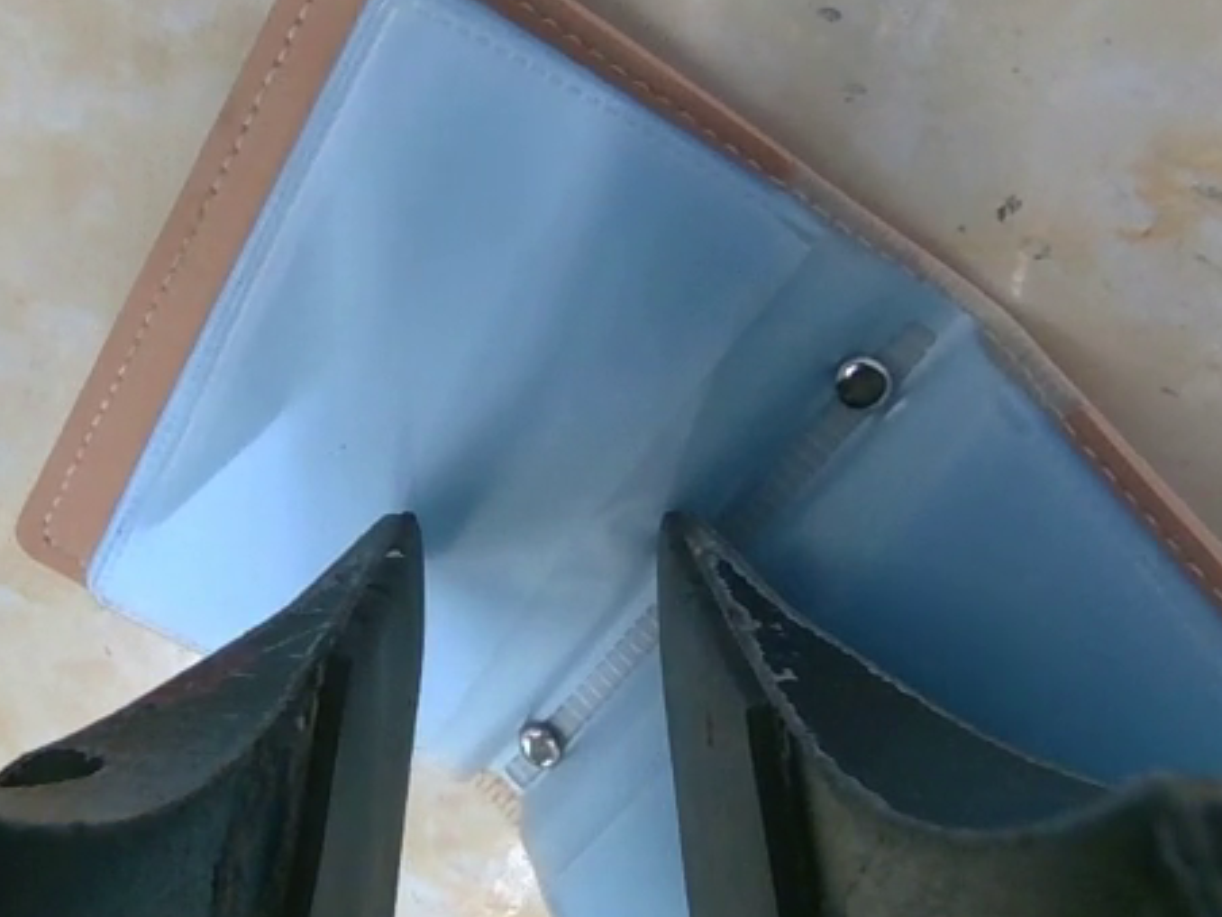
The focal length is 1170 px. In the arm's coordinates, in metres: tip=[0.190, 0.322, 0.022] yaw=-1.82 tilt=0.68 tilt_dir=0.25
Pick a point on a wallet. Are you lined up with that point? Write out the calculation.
Wallet: pixel (520, 312)
Spot straight below the gripper: (542, 537)
Gap right in the image ≈ -0.001 m
Gap up in the image ≈ 0.030 m
Image right, in the arm's axes = (cos(yaw), sin(yaw)) = (cos(-1.82), sin(-1.82)) = (-0.247, -0.969)
Image up, in the arm's axes = (-sin(yaw), cos(yaw)) = (0.969, -0.247)
Move = gap right × image right + gap up × image up = -0.001 × (-0.247, -0.969) + 0.030 × (0.969, -0.247) = (0.029, -0.006) m
Target = tip + move = (0.190, 0.322) + (0.029, -0.006) = (0.219, 0.316) m
Distance to move = √(0.029² + (-0.006)²) = 0.030 m
Lined up (within 0.02 m)? 0.030 ≥ 0.02, so no
